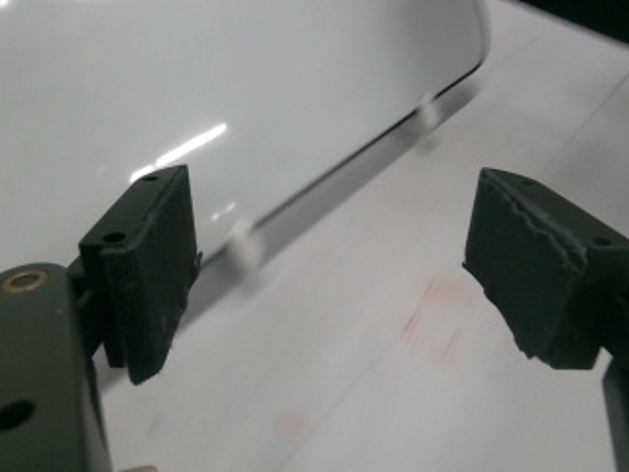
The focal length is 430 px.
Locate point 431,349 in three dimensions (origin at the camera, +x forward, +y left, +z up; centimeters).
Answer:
(21.7, -5.9, -5.7)

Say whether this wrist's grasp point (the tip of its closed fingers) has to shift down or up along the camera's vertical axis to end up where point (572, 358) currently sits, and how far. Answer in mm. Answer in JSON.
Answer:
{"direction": "down", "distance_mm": 28}

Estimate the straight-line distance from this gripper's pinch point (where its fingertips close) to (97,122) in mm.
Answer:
116

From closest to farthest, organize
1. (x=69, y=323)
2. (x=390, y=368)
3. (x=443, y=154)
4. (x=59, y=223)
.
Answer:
(x=69, y=323)
(x=59, y=223)
(x=390, y=368)
(x=443, y=154)

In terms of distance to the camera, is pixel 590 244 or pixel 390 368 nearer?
pixel 590 244

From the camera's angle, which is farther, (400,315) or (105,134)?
(400,315)

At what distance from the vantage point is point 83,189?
0.17m

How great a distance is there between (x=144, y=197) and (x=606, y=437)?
22.8 cm

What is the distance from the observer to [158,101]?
0.601 feet

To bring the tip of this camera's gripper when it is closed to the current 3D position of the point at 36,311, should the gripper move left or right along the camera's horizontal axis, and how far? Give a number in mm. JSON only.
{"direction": "left", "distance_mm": 45}

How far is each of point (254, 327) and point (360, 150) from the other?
124mm

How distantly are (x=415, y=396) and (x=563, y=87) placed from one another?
1.104 ft

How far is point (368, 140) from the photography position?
0.27 meters

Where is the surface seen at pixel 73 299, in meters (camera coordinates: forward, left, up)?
(0.069, 0.039, -0.010)

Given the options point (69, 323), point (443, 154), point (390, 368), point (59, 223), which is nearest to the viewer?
point (69, 323)

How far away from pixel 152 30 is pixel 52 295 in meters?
0.15

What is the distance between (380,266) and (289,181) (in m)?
0.07

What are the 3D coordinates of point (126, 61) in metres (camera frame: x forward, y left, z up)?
(0.174, 0.077, 0.072)

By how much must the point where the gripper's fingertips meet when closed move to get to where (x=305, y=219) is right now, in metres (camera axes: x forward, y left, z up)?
(0.152, 0.008, 0.006)

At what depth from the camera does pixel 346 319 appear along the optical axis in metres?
0.22

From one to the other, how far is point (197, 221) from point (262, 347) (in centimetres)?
6.8

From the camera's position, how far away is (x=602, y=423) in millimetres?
203

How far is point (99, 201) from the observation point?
170 mm

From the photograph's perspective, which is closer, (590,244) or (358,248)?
(590,244)

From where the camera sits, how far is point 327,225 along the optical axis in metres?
0.26

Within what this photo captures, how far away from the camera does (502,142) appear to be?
0.33 meters

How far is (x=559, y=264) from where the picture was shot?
7.9 centimetres
